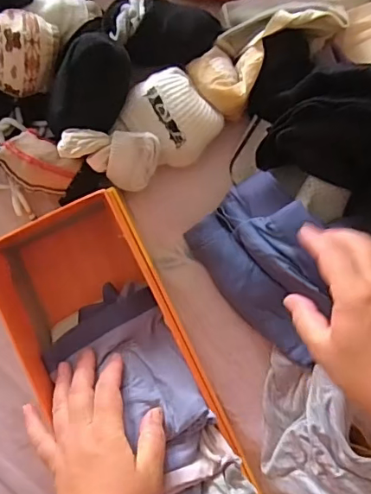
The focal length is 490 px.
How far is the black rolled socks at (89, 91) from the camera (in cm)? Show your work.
Edge pixels: (100, 32), (58, 138)
Actual size ~ 10.9 cm
Apparent size = sqrt((100 - 58)**2 + (138 - 32)**2) = 114 px
Depth = focal length * actual size / apparent size = 490 * 10.9 / 114 = 46.9 cm
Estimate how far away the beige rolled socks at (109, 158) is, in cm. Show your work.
Edge pixels: (56, 148), (160, 154)
Actual size ~ 10.1 cm
Apparent size = sqrt((160 - 56)**2 + (154 - 148)**2) = 104 px
Depth = focal length * actual size / apparent size = 490 * 10.1 / 104 = 47.6 cm
